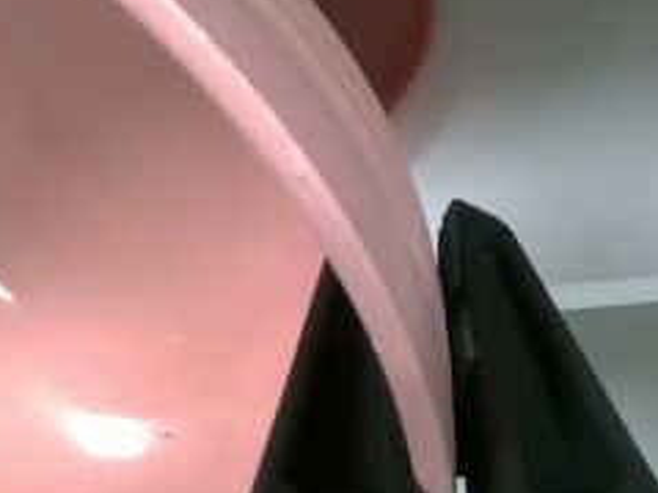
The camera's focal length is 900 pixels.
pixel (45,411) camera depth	159 millimeters
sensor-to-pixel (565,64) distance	308 millimeters
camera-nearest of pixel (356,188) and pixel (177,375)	Pixel (356,188)
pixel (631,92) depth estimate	296 millimeters
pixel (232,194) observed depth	137 millimeters
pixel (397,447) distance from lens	81 millimeters
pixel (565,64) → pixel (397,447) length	253 millimeters
